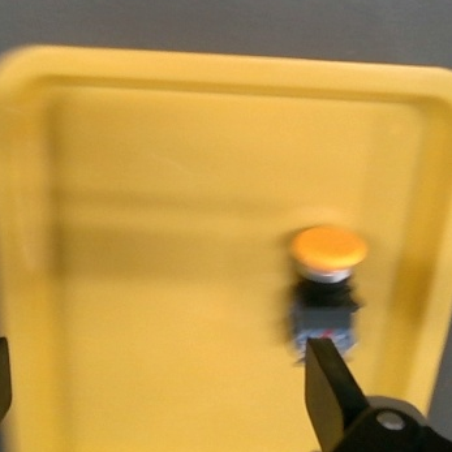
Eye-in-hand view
> Splitting the photo down the middle, which half would be wrong to throw away if the part of the yellow tray at (149,179) is needed, right or left?
left
> Compared with panning right, does panning the camera left carry less or more chance of the orange-capped button at (321,248) blocking the middle of the view?
less
